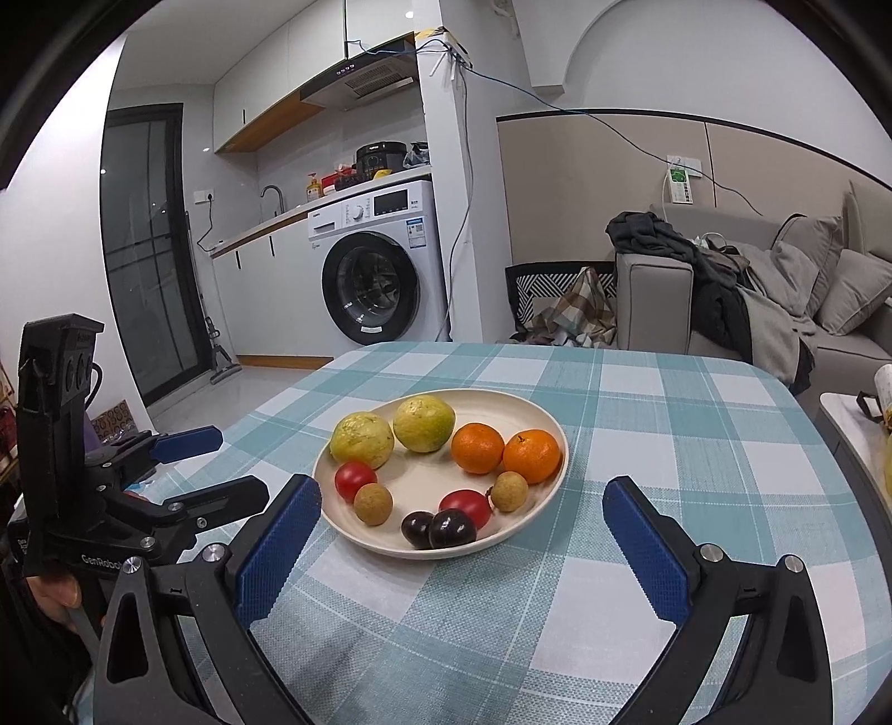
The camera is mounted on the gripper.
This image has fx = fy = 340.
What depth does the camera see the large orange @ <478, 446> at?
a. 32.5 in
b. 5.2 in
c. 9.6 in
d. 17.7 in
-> c
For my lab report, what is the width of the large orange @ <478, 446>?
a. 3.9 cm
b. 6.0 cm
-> a
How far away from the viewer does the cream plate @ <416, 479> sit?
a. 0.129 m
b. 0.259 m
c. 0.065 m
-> b
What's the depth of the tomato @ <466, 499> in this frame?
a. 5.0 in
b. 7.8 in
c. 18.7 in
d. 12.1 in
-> b
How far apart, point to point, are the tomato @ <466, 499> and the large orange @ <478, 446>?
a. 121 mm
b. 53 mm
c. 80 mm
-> b
